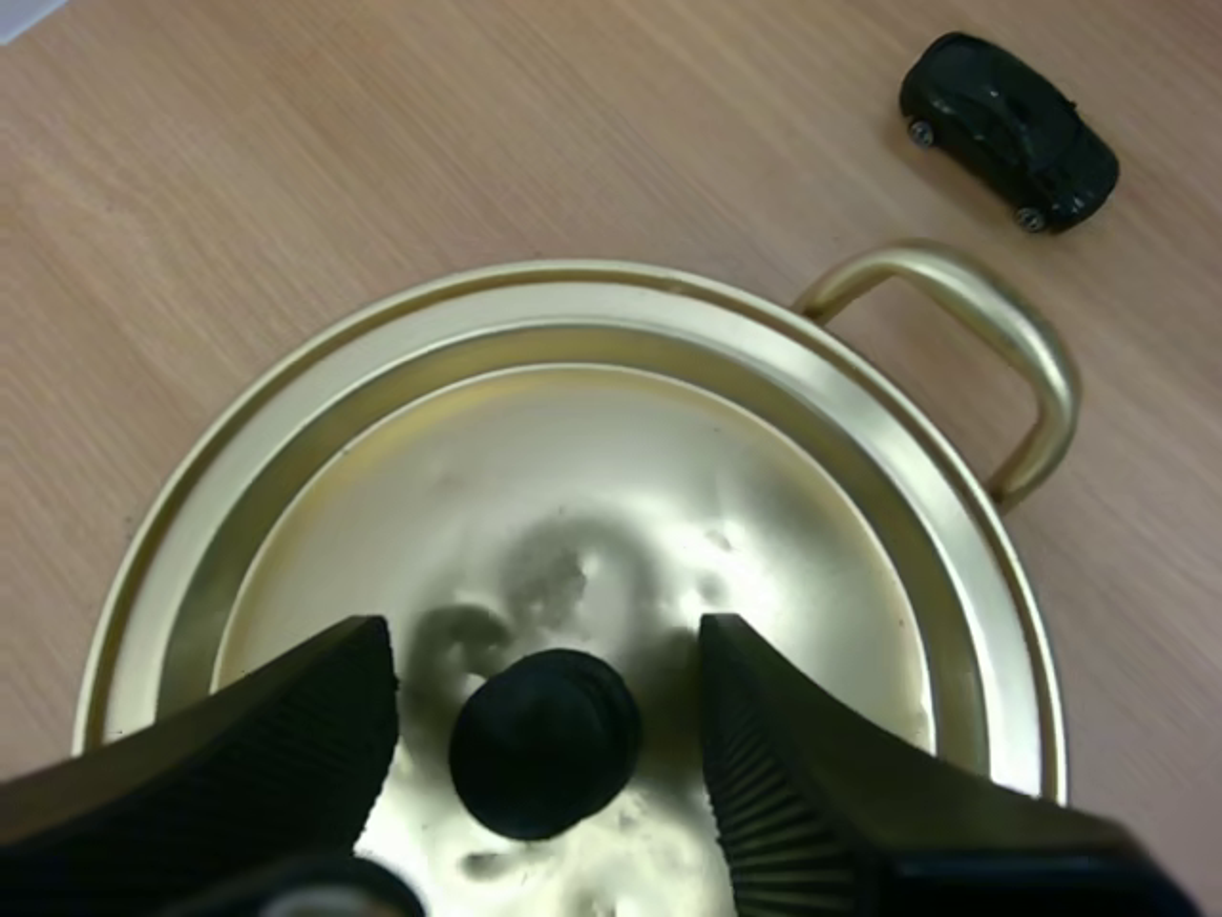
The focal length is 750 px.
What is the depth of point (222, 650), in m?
0.145
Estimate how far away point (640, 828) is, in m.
0.134
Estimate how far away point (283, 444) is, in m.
0.146
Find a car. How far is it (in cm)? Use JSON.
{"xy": [974, 104], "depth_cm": 21.3}
